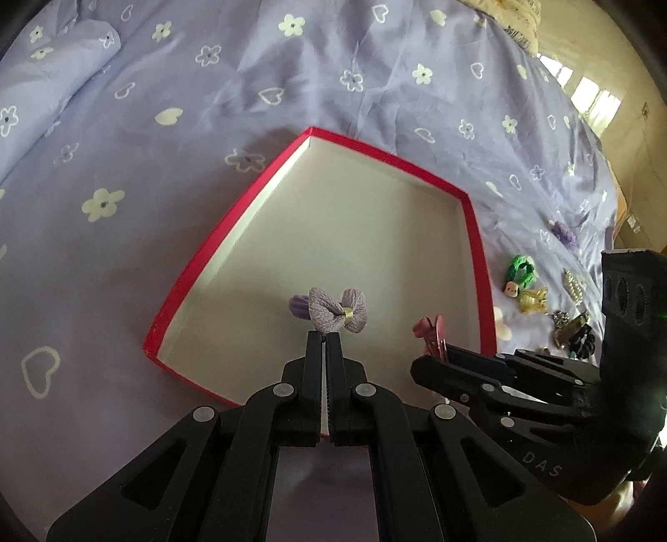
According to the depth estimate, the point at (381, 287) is 194 mm from the camera.
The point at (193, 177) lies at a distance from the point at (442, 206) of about 274 mm.
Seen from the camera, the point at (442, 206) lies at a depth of 282 mm.
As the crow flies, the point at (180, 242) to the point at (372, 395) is 161 mm.
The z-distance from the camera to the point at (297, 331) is 157 mm.
